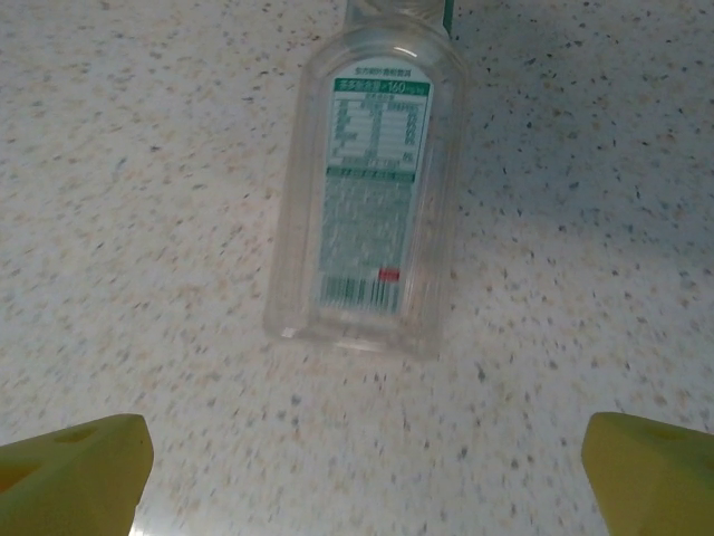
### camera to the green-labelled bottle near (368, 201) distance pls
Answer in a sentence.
Measured from the camera, the green-labelled bottle near (368, 201) is 0.13 m away.

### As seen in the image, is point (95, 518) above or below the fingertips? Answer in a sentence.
In the image, point (95, 518) is below the fingertips.

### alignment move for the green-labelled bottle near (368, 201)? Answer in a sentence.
Lining the jaws up with the green-labelled bottle near (368, 201) requires a translation of 0.00 m to the right and 0.03 m up.

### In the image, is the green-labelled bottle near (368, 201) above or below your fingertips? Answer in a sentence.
The green-labelled bottle near (368, 201) appears above the fingertips in the image.

